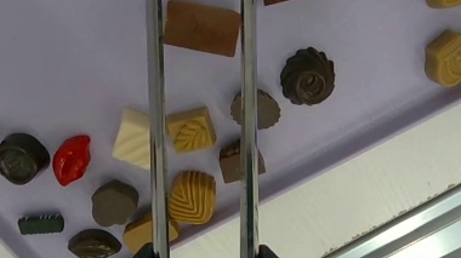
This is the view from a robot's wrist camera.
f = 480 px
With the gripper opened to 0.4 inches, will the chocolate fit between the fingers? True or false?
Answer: False
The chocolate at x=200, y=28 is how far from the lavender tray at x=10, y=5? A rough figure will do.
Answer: 4 inches
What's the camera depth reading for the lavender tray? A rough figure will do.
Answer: 9 inches
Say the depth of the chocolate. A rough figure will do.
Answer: 9 inches
